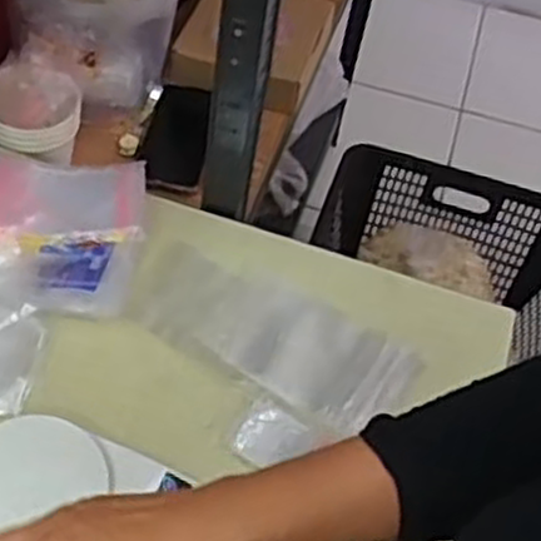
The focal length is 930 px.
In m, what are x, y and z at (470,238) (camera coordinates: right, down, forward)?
(0.345, -0.055, 1.645)

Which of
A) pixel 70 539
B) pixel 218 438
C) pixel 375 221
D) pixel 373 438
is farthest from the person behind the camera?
pixel 375 221

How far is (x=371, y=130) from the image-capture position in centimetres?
217.5

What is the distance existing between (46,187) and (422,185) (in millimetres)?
893

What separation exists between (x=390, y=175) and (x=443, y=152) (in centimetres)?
62.6

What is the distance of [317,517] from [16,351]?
0.392 metres

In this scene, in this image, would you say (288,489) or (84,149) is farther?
(84,149)

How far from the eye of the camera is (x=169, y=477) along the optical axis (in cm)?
72.9

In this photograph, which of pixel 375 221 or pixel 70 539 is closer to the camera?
pixel 70 539

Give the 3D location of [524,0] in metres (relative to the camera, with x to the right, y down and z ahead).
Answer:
(0.627, -0.671, 2.369)

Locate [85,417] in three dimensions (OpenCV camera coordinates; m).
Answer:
(-0.157, 0.125, 0.775)

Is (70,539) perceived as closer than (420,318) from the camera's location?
Yes

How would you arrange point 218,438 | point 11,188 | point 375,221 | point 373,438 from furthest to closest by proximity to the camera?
1. point 375,221
2. point 11,188
3. point 218,438
4. point 373,438

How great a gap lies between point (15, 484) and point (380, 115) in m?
1.618

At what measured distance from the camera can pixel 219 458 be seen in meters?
0.761

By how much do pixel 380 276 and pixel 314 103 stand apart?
3.457 feet

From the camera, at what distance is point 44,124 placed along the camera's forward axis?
0.947 meters

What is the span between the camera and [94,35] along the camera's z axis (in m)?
0.960

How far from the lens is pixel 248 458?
76.2 cm

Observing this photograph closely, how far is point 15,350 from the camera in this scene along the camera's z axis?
2.542 ft

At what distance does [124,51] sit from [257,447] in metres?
0.521

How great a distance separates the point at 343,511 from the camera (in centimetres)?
47.5

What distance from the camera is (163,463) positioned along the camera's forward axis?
0.741 meters
